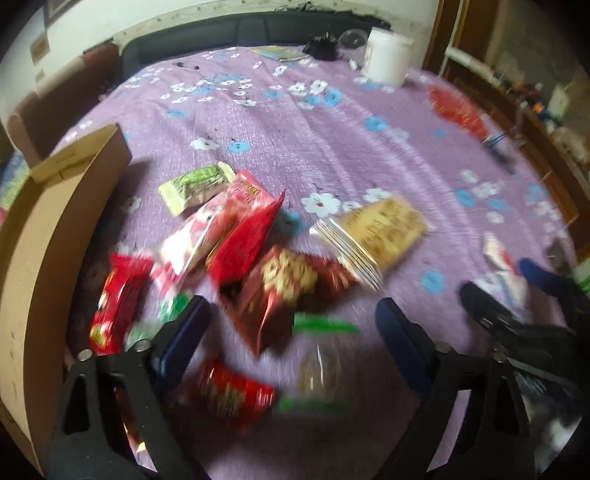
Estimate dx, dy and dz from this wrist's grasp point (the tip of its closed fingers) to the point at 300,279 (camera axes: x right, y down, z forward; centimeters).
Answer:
(0.4, -1.8, -3.1)

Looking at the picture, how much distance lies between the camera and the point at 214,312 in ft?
0.386

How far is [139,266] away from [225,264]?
0.197 feet

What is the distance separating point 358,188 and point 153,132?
0.755 ft

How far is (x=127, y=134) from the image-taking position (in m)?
0.205

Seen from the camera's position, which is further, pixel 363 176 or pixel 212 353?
pixel 363 176

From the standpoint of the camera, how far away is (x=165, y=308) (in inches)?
4.49

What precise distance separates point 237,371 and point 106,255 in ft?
0.414

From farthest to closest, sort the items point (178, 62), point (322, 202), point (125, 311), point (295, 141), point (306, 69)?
point (178, 62) → point (306, 69) → point (295, 141) → point (322, 202) → point (125, 311)

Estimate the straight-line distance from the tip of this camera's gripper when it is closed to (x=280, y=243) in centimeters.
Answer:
3.7

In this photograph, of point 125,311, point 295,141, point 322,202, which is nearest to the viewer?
point 125,311

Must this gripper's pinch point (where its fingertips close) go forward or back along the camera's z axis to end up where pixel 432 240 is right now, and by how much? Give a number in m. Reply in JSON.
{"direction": "forward", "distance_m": 0.020}

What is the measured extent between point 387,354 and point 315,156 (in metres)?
0.162

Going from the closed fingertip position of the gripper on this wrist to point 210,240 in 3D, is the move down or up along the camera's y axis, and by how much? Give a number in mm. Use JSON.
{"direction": "up", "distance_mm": 36}

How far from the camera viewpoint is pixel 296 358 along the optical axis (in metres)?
0.108

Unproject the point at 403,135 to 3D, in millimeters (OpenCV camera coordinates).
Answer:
(130, -125, 222)

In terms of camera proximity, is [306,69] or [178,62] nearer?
[306,69]

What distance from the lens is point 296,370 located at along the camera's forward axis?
104mm

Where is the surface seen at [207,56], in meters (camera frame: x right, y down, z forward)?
(-0.208, -0.451, 0.388)

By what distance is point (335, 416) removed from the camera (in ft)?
0.300

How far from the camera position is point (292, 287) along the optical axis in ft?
0.321

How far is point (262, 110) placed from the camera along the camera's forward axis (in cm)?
22.3

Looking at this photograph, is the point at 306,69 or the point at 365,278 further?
the point at 306,69

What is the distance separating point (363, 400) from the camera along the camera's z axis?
9.6cm

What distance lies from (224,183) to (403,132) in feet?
0.709

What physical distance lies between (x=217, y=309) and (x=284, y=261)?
50 mm

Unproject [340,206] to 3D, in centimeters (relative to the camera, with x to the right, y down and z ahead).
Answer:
(3.5, -2.6, 16.1)
